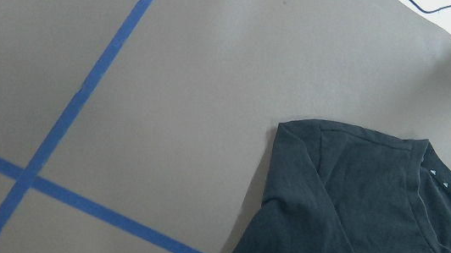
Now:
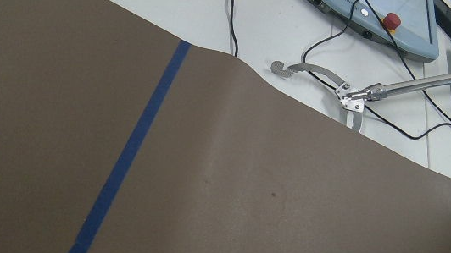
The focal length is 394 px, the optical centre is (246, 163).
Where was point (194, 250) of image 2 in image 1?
[221, 24]
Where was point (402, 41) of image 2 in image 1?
out of view
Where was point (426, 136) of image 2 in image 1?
[438, 12]
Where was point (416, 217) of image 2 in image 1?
[400, 47]
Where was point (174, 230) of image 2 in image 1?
[208, 8]
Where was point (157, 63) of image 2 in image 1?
out of view
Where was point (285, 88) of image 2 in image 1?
out of view
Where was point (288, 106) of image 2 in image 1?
out of view
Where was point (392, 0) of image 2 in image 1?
out of view
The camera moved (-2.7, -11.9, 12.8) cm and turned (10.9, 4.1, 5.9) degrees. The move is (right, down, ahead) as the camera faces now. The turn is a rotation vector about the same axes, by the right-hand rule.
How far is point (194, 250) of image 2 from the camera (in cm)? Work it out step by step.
In image 1: (221, 24)
Lens distortion: small
With the camera's turn undone = (221, 24) rotated by (-10.9, -4.1, -5.9) degrees = (184, 108)
Shift in y = 108 - 250 = -142 px
Pixels from centre = 108 - 163 = -55 px
Depth = (focal length × move down - pixels from centre × move ahead) / shift = (394 × (-11.9) - (-55) × 12.8) / (-142) = (-4688.6 - (-704)) / (-142) = -3984.6 / (-142) = 28.1 cm
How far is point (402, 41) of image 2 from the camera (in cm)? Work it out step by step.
In image 1: out of view, so can't triangulate
Depth by eye ≈ 70.1 cm
